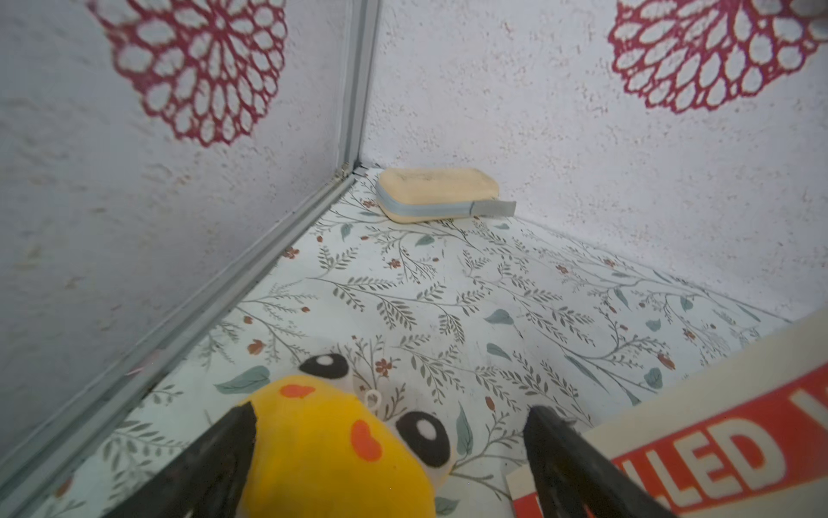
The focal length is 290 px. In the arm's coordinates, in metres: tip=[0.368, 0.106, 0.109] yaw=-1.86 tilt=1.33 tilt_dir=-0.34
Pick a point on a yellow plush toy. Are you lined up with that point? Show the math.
Yellow plush toy: pixel (322, 448)
Going straight down, the gripper lands at: (374, 457)
Error right in the image ≈ -0.020 m
Error up in the image ≈ 0.001 m
Image right, in the arm's axes = (cos(yaw), sin(yaw)) = (cos(-1.86), sin(-1.86)) = (-0.285, -0.958)
Image up, in the arm's axes = (-sin(yaw), cos(yaw)) = (0.958, -0.285)
Move = error right * image right + error up * image up = -0.020 * (-0.285, -0.958) + 0.001 * (0.958, -0.285) = (0.007, 0.019) m
Goal = tip + move = (0.368, 0.106) + (0.007, 0.019) = (0.375, 0.125) m
Length of the move = sqrt(0.007^2 + 0.019^2) = 0.02025 m
Lined up (within 0.02 m)? 0.02025 >= 0.02, so no
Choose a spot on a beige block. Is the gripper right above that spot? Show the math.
Beige block: pixel (439, 192)
Going straight down, the gripper lands at: (374, 457)
Error right in the image ≈ 0.078 m
Error up in the image ≈ 0.283 m
Image right, in the arm's axes = (cos(yaw), sin(yaw)) = (cos(-1.86), sin(-1.86)) = (-0.285, -0.958)
Image up, in the arm's axes = (-sin(yaw), cos(yaw)) = (0.958, -0.285)
Move = error right * image right + error up * image up = 0.078 * (-0.285, -0.958) + 0.283 * (0.958, -0.285) = (0.249, -0.155) m
Goal = tip + move = (0.368, 0.106) + (0.249, -0.155) = (0.617, -0.049) m
Length of the move = sqrt(0.249^2 + (-0.155)^2) = 0.293 m
Lined up (within 0.02 m)? 0.293 >= 0.02, so no
